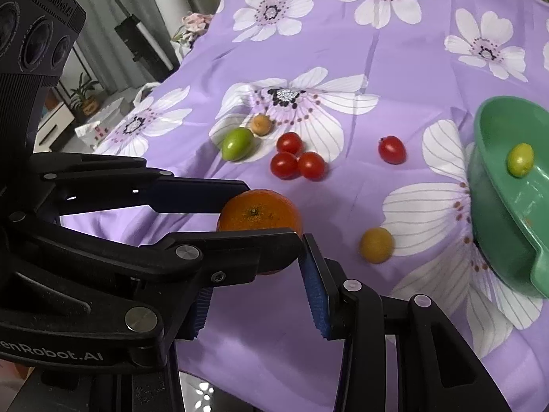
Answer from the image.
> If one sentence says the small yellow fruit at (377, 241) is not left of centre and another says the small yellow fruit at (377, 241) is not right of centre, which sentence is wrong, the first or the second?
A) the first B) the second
B
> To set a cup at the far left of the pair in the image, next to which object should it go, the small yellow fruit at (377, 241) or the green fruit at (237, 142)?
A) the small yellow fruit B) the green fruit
B
